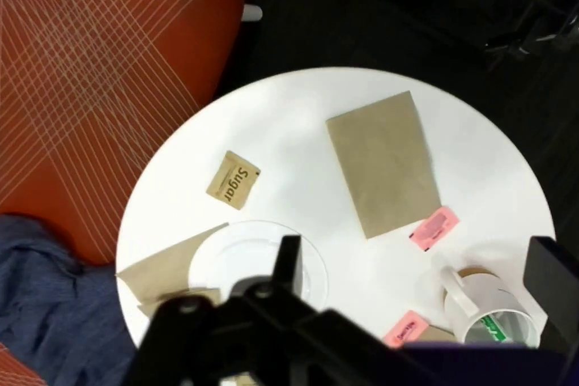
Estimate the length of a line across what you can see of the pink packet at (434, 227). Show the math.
Real span ~ 6.2 cm
Edge pixels: (416, 243), (452, 212)
Apparent span = sqrt((452 - 416)**2 + (243 - 212)**2) = 48 px
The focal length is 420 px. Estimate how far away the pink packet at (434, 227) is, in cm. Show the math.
Depth = focal length * real span / apparent span = 420 * 6.2 / 48 = 54.2 cm
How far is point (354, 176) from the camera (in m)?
0.52
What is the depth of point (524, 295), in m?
0.58
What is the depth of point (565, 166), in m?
1.26
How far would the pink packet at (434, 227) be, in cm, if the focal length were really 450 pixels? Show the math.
Depth = focal length * real span / apparent span = 450 * 6.2 / 48 = 58.1 cm
